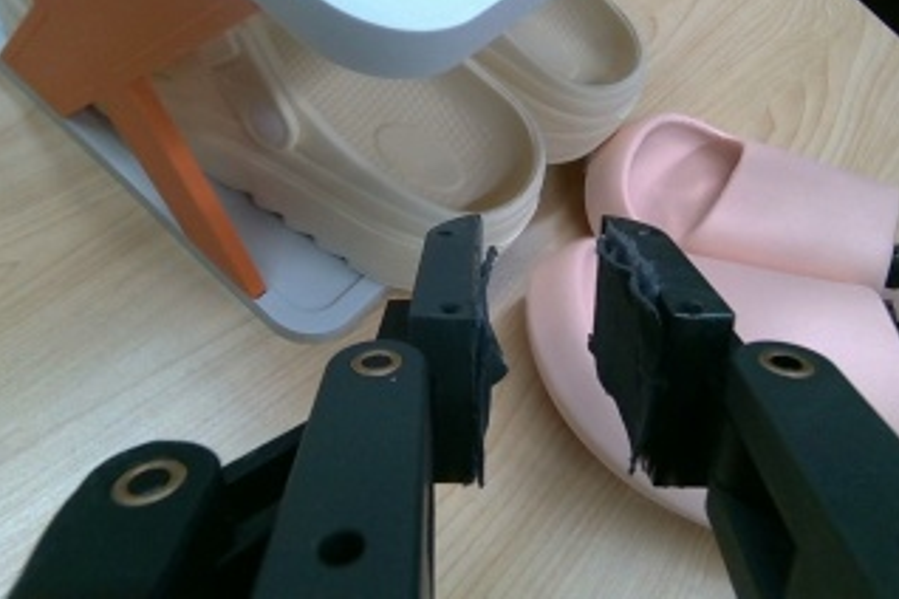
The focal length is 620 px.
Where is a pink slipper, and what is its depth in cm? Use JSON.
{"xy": [756, 207], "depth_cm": 27.3}
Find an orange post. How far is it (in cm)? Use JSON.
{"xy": [134, 1], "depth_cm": 14.7}
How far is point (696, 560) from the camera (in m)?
0.259
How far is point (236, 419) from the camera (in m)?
0.227
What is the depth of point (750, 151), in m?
0.290
